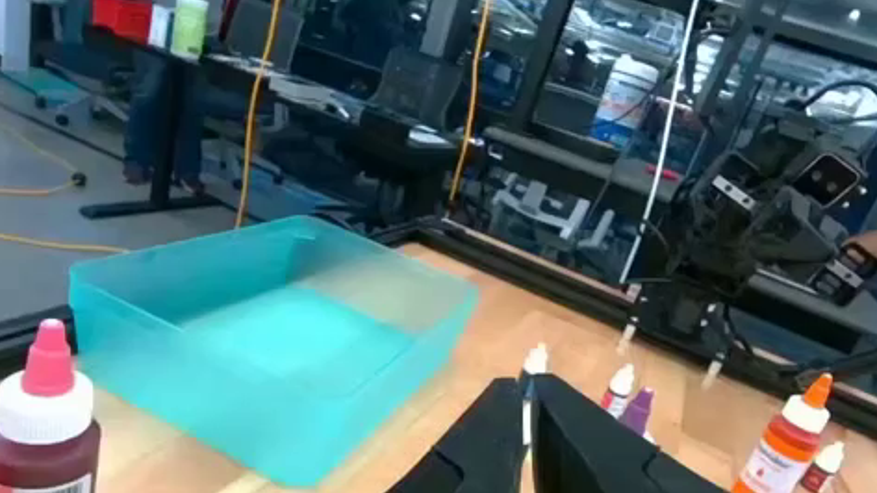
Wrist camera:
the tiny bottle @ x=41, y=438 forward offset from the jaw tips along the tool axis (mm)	75
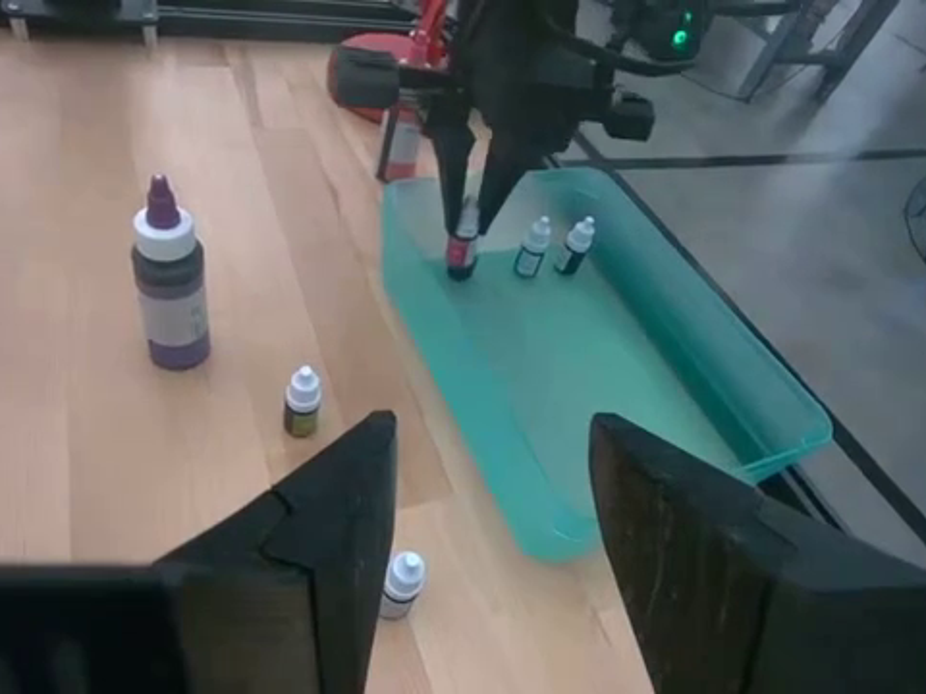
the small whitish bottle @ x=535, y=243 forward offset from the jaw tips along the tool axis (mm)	358
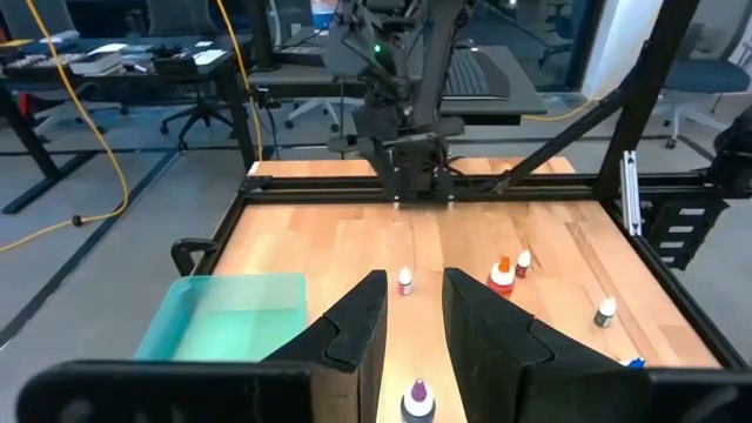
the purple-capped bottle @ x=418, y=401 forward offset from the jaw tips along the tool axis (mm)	177
